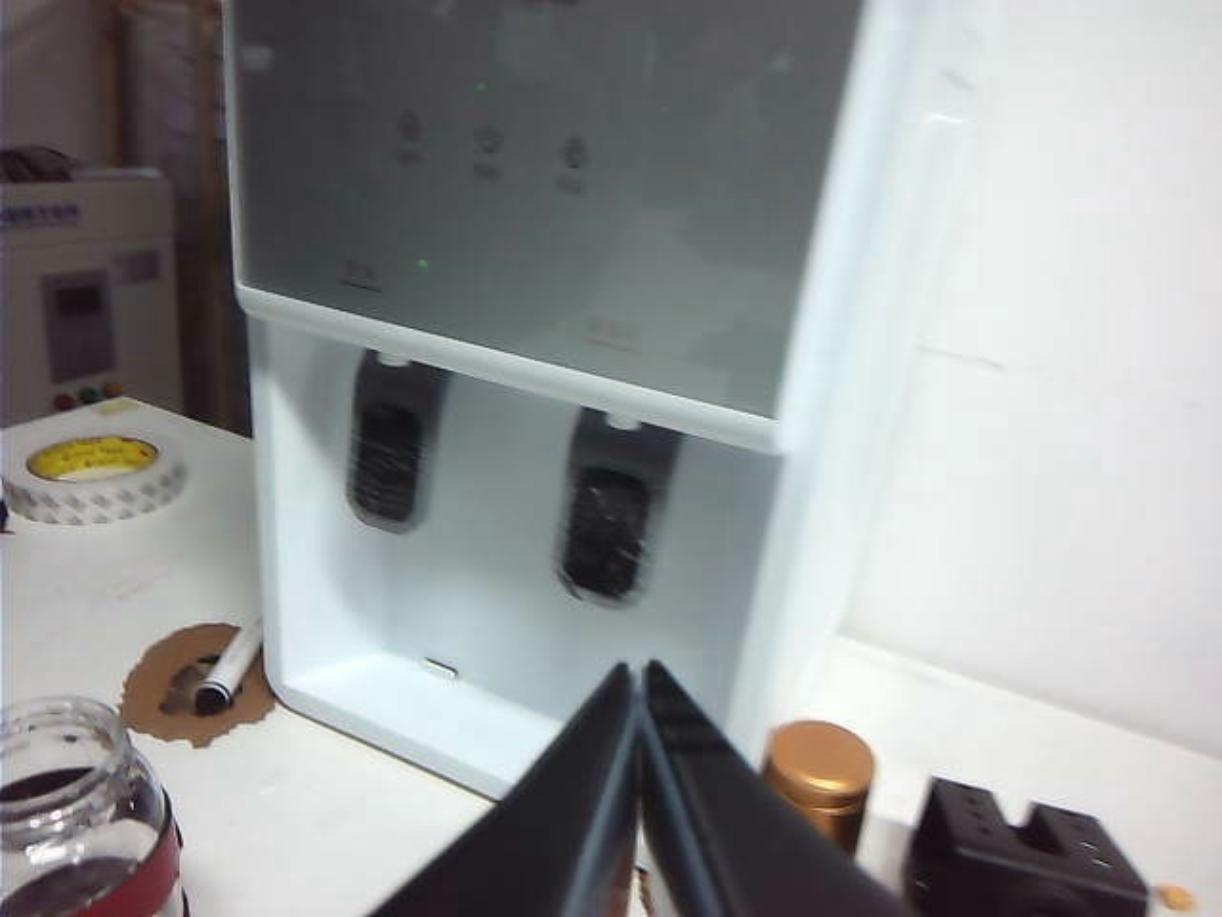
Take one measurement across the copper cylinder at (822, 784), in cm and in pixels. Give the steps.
Physical size ≈ 4.1 cm
Opposite edges: (767, 771), (867, 795)
Size in pixels = √((867 − 767)² + (795 − 771)²) = 103 px
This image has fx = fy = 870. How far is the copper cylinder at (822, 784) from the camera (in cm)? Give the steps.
Distance = focal length × physical size / size in pixels = 870 × 4.1 / 103 = 34.6 cm
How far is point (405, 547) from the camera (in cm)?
43.6
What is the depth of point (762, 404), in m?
0.275
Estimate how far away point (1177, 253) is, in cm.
44.2
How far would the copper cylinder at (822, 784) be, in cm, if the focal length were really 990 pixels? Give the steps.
Distance = focal length × physical size / size in pixels = 990 × 4.1 / 103 = 39.4 cm
